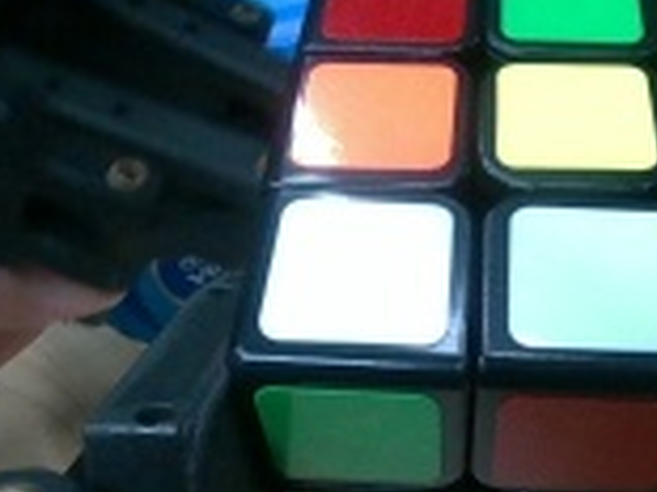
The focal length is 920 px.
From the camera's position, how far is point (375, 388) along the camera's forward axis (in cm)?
7.0

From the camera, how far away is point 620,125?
0.260ft

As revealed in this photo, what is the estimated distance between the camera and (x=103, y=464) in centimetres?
6.8

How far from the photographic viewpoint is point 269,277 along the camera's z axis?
7.4 cm

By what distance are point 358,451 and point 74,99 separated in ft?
0.275

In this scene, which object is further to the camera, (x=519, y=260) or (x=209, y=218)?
(x=209, y=218)

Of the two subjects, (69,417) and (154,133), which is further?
(69,417)

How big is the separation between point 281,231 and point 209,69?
92mm

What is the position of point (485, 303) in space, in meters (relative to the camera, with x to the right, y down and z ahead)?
(0.012, 0.004, 0.071)

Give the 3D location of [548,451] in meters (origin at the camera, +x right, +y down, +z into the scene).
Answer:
(0.018, 0.017, 0.073)

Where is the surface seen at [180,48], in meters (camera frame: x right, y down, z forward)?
(-0.024, -0.033, 0.162)

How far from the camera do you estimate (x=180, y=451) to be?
6.7 centimetres

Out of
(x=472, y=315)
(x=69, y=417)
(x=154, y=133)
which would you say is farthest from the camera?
(x=69, y=417)

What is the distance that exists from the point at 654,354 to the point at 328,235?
1.08 inches

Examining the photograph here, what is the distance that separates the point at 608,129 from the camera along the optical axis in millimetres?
79

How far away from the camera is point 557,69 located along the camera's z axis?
84 millimetres

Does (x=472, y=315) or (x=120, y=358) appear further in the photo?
(x=120, y=358)

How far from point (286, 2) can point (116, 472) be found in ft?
0.739

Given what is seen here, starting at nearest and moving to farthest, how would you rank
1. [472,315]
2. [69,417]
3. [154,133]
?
[472,315] → [154,133] → [69,417]

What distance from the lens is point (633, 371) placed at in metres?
0.066

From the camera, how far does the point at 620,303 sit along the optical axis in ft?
0.227

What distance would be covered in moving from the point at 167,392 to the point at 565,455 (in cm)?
3.2
